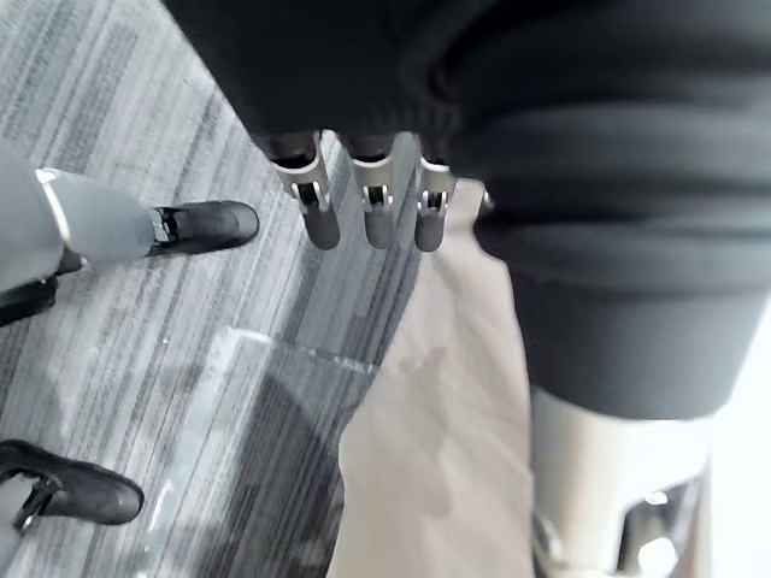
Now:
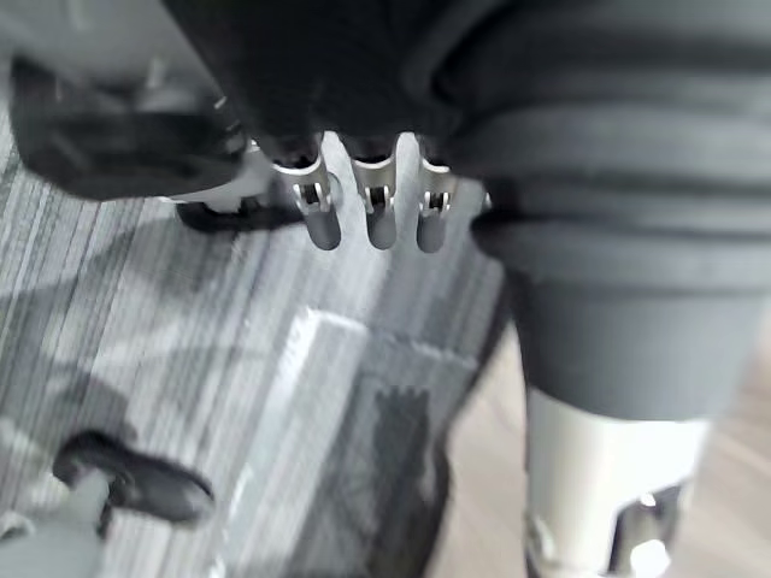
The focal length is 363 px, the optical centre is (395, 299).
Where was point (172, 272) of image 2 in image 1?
[90, 294]
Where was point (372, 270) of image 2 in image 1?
[291, 289]
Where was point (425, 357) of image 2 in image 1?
[346, 371]
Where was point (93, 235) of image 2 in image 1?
hidden
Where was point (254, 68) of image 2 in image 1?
on the gripper
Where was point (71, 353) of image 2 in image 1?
out of view
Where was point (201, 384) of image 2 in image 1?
[119, 400]
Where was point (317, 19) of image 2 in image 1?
on the gripper
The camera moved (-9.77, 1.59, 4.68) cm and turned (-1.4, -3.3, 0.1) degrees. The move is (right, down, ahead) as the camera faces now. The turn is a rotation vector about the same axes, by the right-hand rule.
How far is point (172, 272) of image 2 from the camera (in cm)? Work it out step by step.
Same point in image 1: (90, 294)
Lens distortion: small
Without the rotation = (90, 294) rotated by (1.4, 3.3, -0.1) degrees = (124, 286)
Shift in x = 124 − 172 = -48 px
Pixels from centre = 124 − 395 = -271 px
Depth = (focal length × move right − pixels from centre × move ahead) / shift = (363 × (-9.77) − (-271) × 4.68) / (-48) = (-3546.51 − (-1268.28)) / (-48) = -2278.23 / (-48) = 47.5 cm
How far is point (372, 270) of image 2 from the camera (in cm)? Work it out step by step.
Same point in image 1: (291, 289)
Lens distortion: small
Without the rotation = (291, 289) rotated by (1.4, 3.3, -0.1) degrees = (313, 280)
Shift in x = 313 − 372 = -59 px
Pixels from centre = 313 − 395 = -82 px
Depth = (focal length × move right − pixels from centre × move ahead) / shift = (363 × (-9.77) − (-82) × 4.68) / (-59) = (-3546.51 − (-383.76)) / (-59) = -3162.75 / (-59) = 53.6 cm
